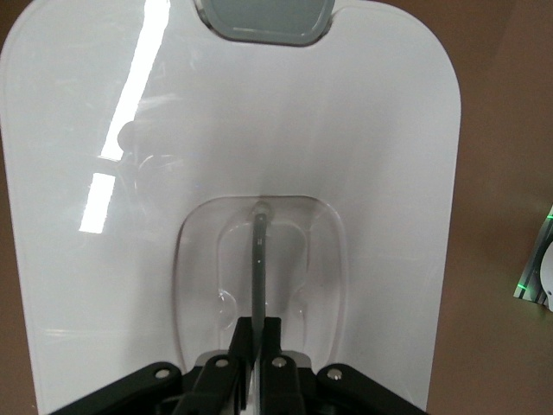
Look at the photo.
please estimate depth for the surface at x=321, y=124 191 mm or so.
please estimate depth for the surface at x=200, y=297 195 mm or so.
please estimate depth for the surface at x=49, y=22 148 mm or so.
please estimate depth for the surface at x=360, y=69 183 mm or so.
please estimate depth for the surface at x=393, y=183 202 mm or so.
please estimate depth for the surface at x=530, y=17 487 mm or so.
